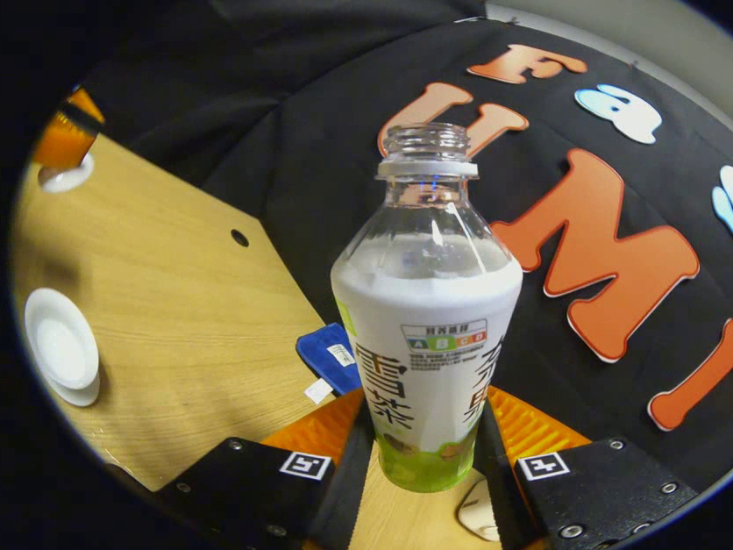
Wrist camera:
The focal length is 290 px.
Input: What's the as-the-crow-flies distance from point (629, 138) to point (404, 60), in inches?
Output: Approximately 20.9 in.
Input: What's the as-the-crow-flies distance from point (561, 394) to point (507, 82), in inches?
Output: Approximately 27.9 in.
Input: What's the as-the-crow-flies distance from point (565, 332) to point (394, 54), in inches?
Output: Approximately 28.9 in.
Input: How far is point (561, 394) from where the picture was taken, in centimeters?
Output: Around 33.7 cm.
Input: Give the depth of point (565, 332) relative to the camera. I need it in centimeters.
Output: About 35.4 cm from the camera.
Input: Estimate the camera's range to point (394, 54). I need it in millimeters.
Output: 452 mm from the camera.
